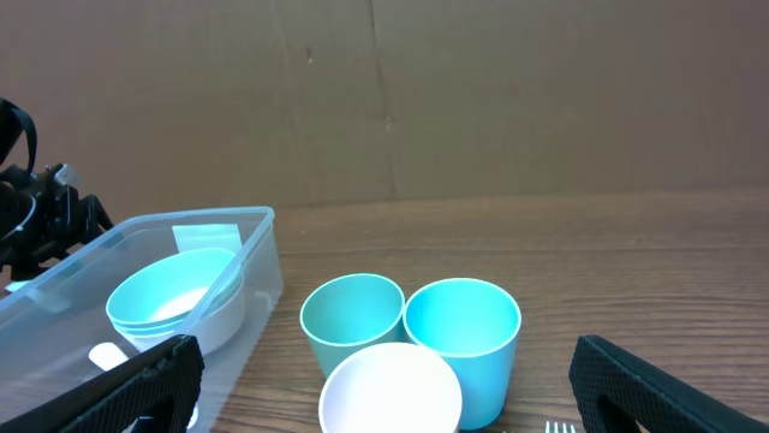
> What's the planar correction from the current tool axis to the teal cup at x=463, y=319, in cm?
right by 6 and down by 12
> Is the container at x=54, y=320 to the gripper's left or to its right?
left
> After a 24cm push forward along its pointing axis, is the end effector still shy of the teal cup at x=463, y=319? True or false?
false
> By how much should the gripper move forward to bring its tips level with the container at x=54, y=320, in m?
0.20
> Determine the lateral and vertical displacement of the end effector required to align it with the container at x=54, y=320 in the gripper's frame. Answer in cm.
left by 29 and down by 16
